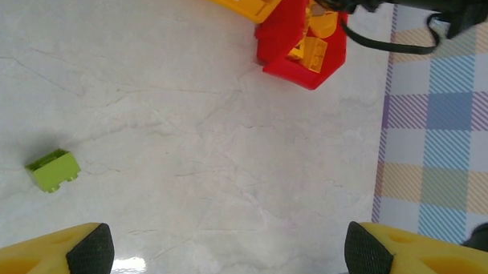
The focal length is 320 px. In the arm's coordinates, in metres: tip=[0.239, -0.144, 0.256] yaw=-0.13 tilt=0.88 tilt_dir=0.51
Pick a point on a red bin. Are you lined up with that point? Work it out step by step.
Red bin: pixel (283, 47)
Where the gripper would land if lowered vertically: (40, 171)
Gap right in the picture ~ 0.264 m
Gap up in the picture ~ 0.134 m
Picture right, in the arm's axes = (cos(yaw), sin(yaw)) = (cos(-0.13), sin(-0.13)) = (0.992, -0.130)
Picture up, in the arm's axes = (-sin(yaw), cos(yaw)) = (0.130, 0.992)
Move = gap right * picture right + gap up * picture up = 0.264 * (0.992, -0.130) + 0.134 * (0.130, 0.992) = (0.279, 0.099) m
Goal = tip + move = (0.239, -0.144) + (0.279, 0.099) = (0.518, -0.045) m
Distance to move = sqrt(0.279**2 + 0.099**2) = 0.296 m
Lined up (within 0.02 m)? 0.296 >= 0.02, so no
